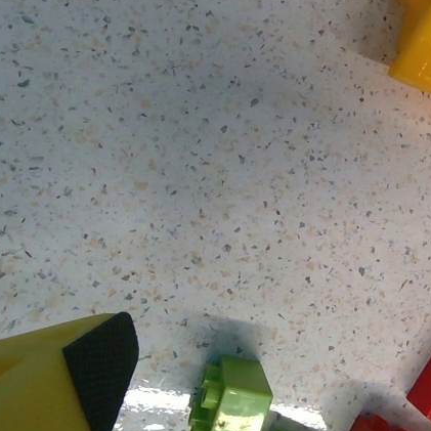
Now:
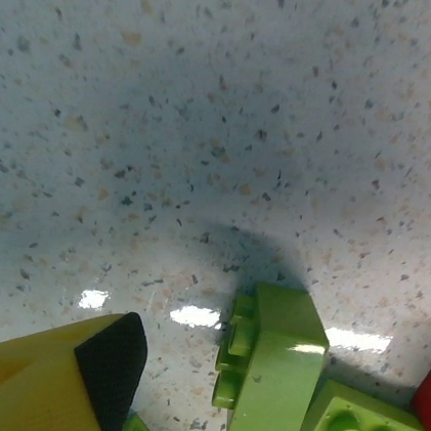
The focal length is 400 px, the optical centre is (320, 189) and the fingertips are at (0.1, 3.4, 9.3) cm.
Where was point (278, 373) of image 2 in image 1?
[238, 420]
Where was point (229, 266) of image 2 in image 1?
[201, 343]
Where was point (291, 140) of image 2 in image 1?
[247, 251]
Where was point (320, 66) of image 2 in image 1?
[268, 200]
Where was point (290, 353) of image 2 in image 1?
[247, 405]
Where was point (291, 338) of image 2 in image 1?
[248, 393]
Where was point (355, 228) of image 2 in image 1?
[294, 312]
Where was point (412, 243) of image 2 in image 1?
[335, 321]
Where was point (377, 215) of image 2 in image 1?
[309, 302]
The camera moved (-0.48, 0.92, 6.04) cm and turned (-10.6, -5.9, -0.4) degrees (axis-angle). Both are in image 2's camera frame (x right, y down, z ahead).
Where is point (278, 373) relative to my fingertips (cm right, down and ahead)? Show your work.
Match in image 1: (238, 420)
Lens distortion: small
Without the rotation = (238, 420) rotated by (10.6, 5.9, 0.4) degrees = (284, 327)
Parallax in y = 327 - 373 = -46 px
Pixels from centre = 327 - 189 = 138 px
Depth = (focal length * move down - pixels from centre * move ahead) / parallax = (400 * 0.92 - 138 * 6.04) / (-46) = (368 - 833.52) / (-46) = -465.52 / (-46) = 10.1 cm
Right of the camera = (x - centre x) * depth / focal length = (278 - 320) * 10.1 / 400 = -1.1 cm
Down from the camera = (y - centre y) * depth / focal length = (373 - 189) * 10.1 / 400 = 4.6 cm
Offset = (right, down, depth) - fingertips = (-1.1, 4.6, 10.1) - (0.1, 3.4, 9.3) = (-1.2, 1.2, 0.8) cm
Would the fingertips close on that exact spot? maybe
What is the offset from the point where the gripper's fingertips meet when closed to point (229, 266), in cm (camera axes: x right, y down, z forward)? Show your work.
Match in image 1: (201, 343)
Lens distortion: small, but there's too little parallax to triangulate reliably
Depth by eye: about 12.8 cm
Right of the camera = (x - centre x) * depth / focal length = (229 - 320) * 12.8 / 400 = -2.9 cm
Down from the camera = (y - centre y) * depth / focal length = (266 - 189) * 12.8 / 400 = 2.5 cm
Offset = (right, down, depth) - fingertips = (-2.9, 2.5, 12.8) - (0.1, 3.4, 9.3) = (-3.0, -0.9, 3.5) cm
Would the fingertips close on that exact spot? no
